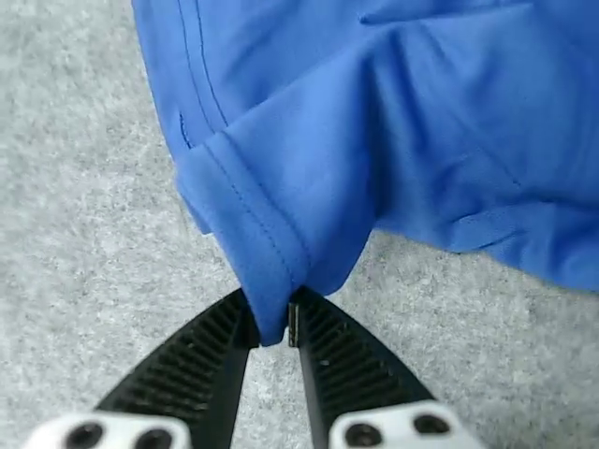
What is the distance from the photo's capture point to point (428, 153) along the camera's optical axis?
0.470 feet

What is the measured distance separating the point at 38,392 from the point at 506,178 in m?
0.223

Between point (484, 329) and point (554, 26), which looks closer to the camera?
point (554, 26)

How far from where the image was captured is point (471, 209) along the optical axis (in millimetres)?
148

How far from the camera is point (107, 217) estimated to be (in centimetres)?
18.4

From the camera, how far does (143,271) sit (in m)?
0.185

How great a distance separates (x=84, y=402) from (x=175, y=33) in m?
0.169

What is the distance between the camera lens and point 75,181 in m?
0.183

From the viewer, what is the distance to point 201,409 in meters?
0.081

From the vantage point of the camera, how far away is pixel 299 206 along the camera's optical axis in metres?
0.129

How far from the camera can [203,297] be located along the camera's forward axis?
0.599 ft

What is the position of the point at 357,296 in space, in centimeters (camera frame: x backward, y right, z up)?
(-17.1, 2.7, -3.1)

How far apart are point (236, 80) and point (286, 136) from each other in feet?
0.111

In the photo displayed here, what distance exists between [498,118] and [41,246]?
19.1cm

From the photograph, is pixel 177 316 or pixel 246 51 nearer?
pixel 246 51

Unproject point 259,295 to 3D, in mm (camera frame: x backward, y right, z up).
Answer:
(-120, -8, -21)

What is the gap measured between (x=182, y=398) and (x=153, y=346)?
4.55 inches

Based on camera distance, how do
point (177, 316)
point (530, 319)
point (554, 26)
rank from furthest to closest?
1. point (177, 316)
2. point (530, 319)
3. point (554, 26)

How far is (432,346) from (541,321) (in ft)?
0.134

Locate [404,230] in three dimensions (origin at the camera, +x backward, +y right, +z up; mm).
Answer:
(-156, 42, -4)

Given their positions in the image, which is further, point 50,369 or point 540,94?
point 50,369

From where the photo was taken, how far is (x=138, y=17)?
163 millimetres

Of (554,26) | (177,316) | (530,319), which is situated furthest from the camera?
(177,316)
